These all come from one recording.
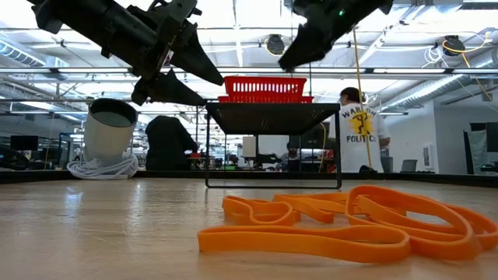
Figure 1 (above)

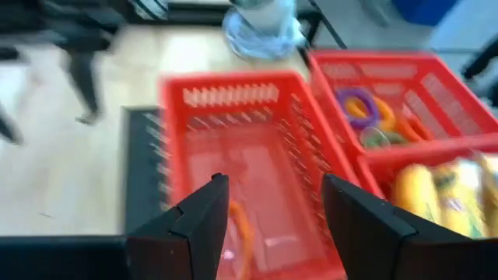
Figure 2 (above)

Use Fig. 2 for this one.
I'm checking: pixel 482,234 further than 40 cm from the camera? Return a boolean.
False
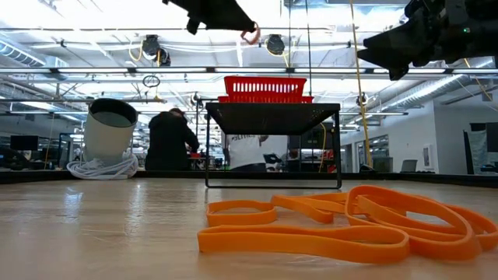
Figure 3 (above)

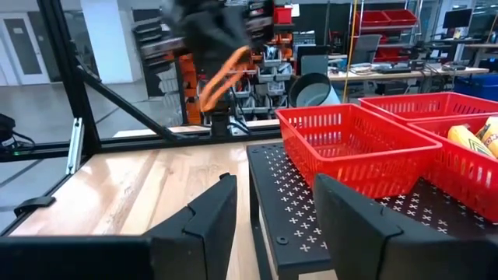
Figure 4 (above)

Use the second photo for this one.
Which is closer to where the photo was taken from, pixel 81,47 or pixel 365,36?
Pixel 81,47
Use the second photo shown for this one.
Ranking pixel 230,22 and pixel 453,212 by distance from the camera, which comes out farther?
Pixel 230,22
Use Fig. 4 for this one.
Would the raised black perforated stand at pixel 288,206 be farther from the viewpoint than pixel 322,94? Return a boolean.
False
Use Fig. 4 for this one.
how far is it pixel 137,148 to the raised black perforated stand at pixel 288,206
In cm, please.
59 cm
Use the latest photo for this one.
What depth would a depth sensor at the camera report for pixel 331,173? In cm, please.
21 cm
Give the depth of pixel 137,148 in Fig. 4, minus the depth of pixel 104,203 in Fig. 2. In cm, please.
40 cm
